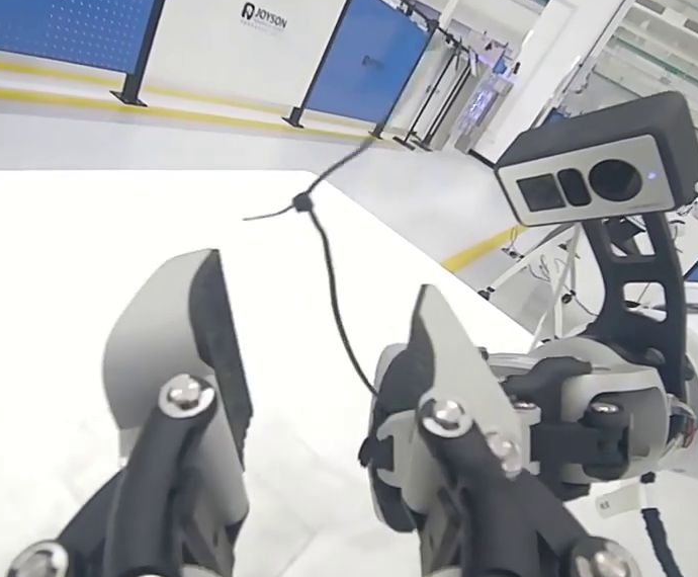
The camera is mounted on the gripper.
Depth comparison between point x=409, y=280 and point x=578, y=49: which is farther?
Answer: point x=578, y=49
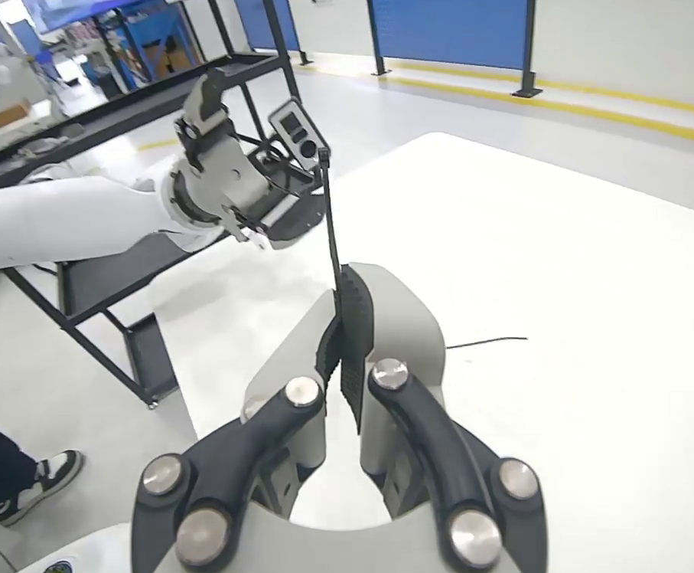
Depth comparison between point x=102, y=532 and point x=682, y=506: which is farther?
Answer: point x=102, y=532
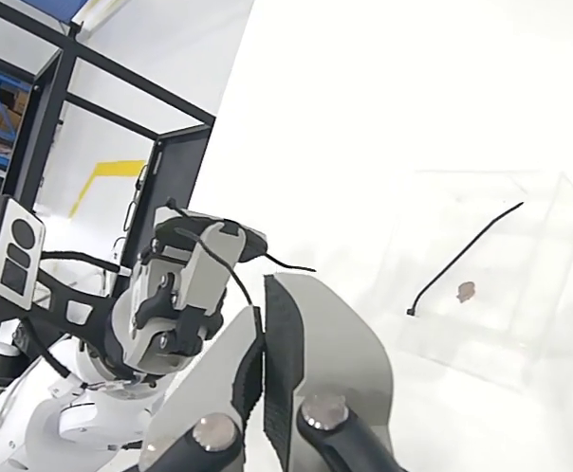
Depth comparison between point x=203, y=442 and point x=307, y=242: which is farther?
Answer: point x=307, y=242
